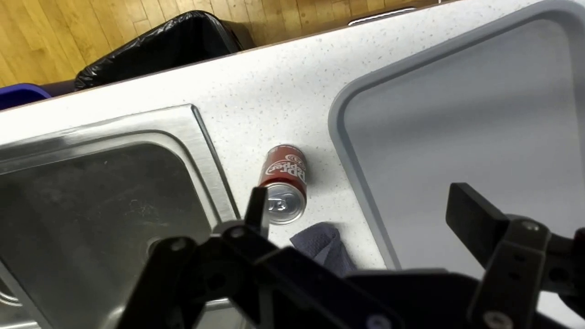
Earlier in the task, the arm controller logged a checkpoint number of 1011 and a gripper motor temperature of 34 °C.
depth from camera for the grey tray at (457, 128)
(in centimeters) Roughly 41.7 centimeters.
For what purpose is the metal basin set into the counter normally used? It is normally used for washing dishes, hands or food with water.
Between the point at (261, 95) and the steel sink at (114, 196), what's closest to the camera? The point at (261, 95).
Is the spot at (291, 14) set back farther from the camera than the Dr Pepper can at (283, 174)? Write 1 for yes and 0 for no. 1
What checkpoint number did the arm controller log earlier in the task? Checkpoint number 1011.
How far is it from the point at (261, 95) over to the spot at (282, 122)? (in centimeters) Roughly 4.2 centimeters.
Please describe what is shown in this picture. The picture shows a soda can and a dark cloth on a speckled white counter between a metal sink and a grey tray, with black gripper parts in the foreground and a wooden floor beyond.
